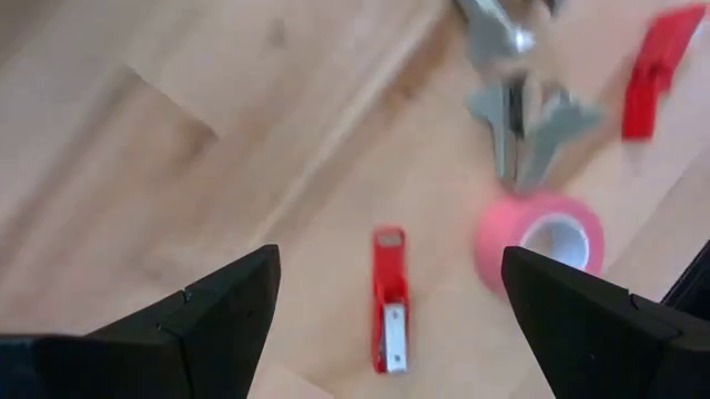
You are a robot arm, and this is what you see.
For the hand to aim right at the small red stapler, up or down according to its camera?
down
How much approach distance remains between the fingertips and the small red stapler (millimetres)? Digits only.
53
